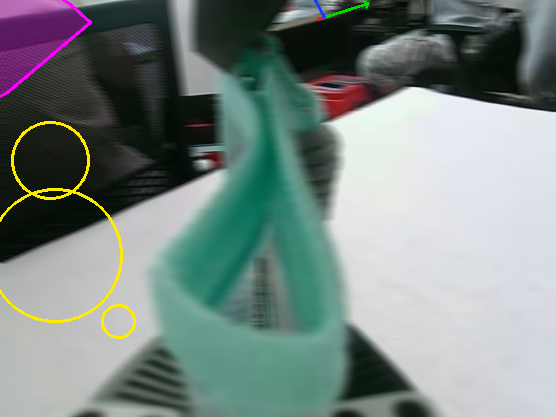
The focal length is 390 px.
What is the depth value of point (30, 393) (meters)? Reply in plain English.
I'd estimate 0.271 m.

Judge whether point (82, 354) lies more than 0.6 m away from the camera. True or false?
False

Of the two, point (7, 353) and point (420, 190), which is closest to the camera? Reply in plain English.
Point (7, 353) is nearer the lens.

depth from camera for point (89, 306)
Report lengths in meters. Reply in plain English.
Around 0.330 m.

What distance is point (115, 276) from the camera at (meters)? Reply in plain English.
Estimated at 0.354 m.

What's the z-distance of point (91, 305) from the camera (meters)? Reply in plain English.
I'd estimate 0.330 m.

